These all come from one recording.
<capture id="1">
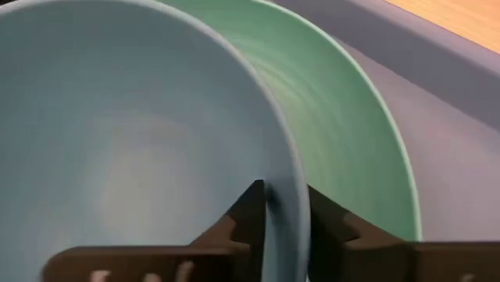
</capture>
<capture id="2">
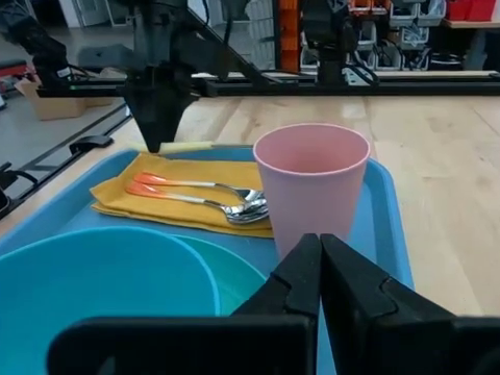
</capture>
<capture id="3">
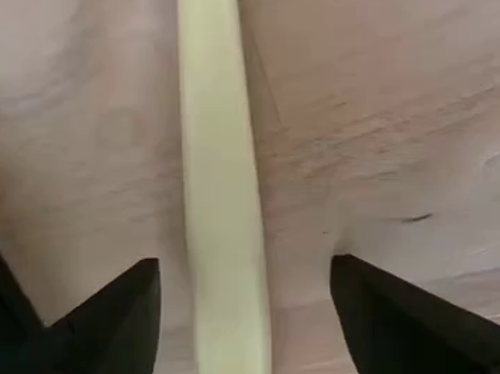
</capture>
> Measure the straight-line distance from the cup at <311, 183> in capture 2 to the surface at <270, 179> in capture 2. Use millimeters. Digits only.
30
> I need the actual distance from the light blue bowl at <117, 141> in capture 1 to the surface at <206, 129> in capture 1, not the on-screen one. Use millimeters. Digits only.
49
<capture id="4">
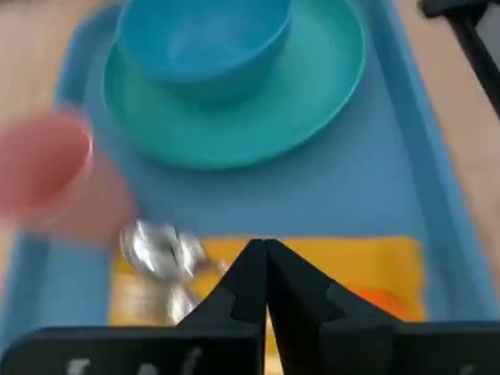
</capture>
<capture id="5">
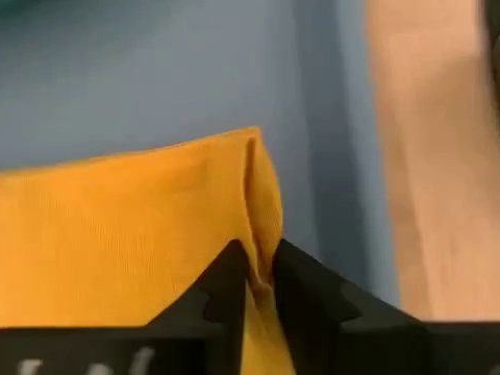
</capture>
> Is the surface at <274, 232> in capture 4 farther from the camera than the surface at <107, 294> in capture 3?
Yes
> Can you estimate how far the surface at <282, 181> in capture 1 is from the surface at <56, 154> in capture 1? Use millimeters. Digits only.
118
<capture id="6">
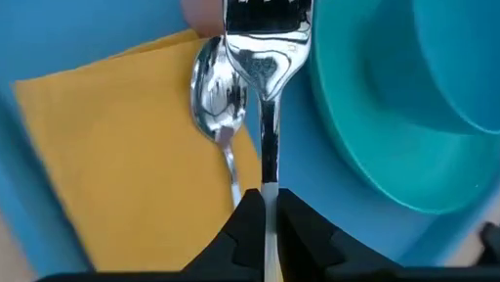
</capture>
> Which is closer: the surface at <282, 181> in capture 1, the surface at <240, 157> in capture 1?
surface at <282, 181> in capture 1
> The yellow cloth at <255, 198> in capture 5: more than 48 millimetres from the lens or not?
Yes
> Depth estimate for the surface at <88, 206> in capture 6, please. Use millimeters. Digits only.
171
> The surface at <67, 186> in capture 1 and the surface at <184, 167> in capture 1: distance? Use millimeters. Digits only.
62
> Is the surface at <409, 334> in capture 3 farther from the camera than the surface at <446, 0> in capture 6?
No
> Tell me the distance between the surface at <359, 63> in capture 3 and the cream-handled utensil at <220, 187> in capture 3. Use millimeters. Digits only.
38
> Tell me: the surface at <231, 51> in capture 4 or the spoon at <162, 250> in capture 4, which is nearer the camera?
spoon at <162, 250> in capture 4
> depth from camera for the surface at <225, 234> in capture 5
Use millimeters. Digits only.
114
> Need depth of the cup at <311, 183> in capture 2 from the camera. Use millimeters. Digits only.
207
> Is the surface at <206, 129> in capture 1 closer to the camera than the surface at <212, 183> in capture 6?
Yes
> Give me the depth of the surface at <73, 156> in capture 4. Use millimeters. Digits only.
217
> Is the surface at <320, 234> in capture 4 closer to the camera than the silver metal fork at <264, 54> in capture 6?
No
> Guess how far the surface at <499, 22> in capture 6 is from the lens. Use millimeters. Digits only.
264
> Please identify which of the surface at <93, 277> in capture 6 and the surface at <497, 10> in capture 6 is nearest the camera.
surface at <93, 277> in capture 6
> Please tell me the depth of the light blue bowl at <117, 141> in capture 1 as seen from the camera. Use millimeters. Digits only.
130
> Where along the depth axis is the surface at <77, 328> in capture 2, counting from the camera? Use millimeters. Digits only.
36
